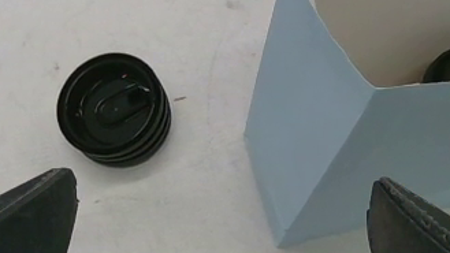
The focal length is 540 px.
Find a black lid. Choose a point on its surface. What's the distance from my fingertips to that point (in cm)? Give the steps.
Where the fingertips would meet: pixel (219, 185), depth ≈ 14.9 cm
Black lid: pixel (114, 110), depth ≈ 45.4 cm
Ahead = object depth - fingertip depth = 45.4 - 14.9 = 30.5 cm
Right of the fingertips ≈ -9.9 cm
Down from the fingertips ≈ -2.9 cm
Total distance = √(ahead² + right² + down²) = √(30.5² + (-9.9)² + (-2.9)²) = 32.2 cm
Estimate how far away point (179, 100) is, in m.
0.515
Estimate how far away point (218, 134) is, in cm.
50.1
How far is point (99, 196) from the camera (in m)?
0.464
